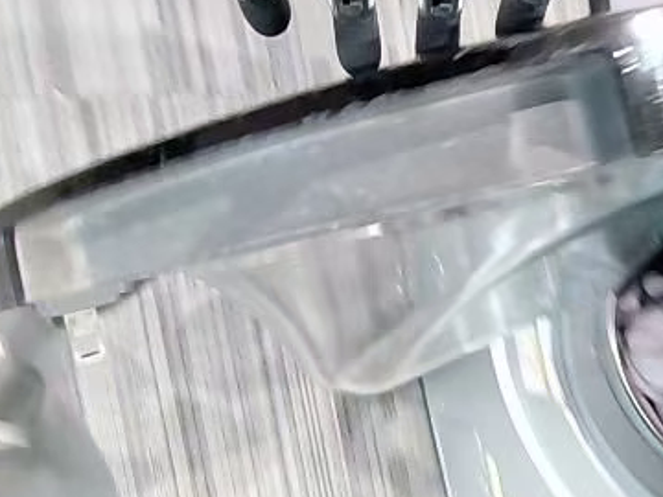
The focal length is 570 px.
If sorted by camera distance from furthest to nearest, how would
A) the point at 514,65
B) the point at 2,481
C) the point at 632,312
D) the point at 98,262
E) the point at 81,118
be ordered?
the point at 81,118, the point at 632,312, the point at 98,262, the point at 2,481, the point at 514,65

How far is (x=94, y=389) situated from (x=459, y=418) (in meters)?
0.38

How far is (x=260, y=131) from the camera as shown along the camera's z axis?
0.499ft

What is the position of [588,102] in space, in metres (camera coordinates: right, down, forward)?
(0.067, -0.038, 0.140)

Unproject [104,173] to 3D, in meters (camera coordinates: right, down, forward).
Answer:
(-0.068, -0.023, 0.190)

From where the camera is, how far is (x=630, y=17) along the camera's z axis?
0.14 metres

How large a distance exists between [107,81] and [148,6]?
0.310 ft

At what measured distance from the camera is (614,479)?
50.4cm

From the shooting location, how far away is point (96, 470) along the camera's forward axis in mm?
188

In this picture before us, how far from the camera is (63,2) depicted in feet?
2.01

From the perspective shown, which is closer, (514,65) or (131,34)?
(514,65)

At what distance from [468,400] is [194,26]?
20.33 inches

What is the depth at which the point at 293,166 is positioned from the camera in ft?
0.47

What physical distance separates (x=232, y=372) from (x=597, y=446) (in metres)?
0.38

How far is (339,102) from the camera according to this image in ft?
0.47

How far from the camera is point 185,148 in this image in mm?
165

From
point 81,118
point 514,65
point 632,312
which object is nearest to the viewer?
point 514,65

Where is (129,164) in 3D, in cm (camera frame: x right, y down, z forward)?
(-5.8, -2.5, 18.1)

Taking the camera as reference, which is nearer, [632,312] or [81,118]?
[632,312]

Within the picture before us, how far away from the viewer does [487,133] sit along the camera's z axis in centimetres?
13.5

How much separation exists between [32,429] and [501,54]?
0.521 ft

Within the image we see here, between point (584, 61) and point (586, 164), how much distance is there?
2.9 cm

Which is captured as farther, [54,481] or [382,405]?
[382,405]
